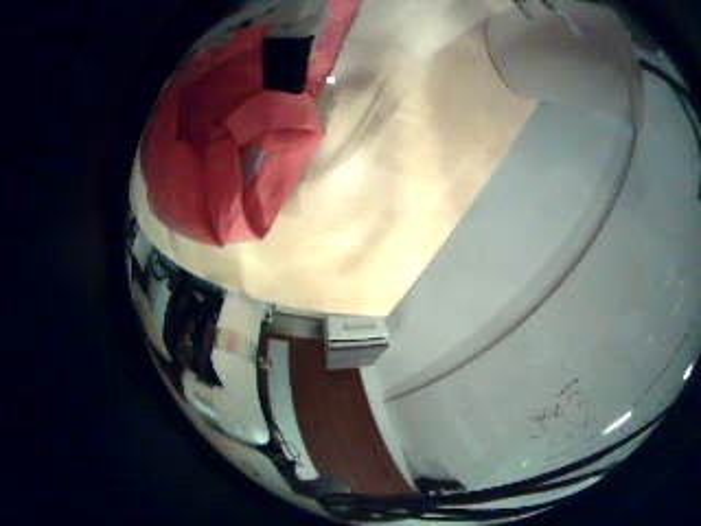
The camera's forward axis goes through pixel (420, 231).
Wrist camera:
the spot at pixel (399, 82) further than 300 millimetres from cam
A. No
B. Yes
A
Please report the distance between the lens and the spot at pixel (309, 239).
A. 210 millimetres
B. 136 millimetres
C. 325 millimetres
A
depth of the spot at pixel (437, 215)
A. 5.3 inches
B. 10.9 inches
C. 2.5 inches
B
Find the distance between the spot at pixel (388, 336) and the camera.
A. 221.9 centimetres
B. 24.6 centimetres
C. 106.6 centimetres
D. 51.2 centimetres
C
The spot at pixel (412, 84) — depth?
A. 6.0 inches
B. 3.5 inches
A
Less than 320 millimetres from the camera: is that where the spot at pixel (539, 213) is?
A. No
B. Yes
A
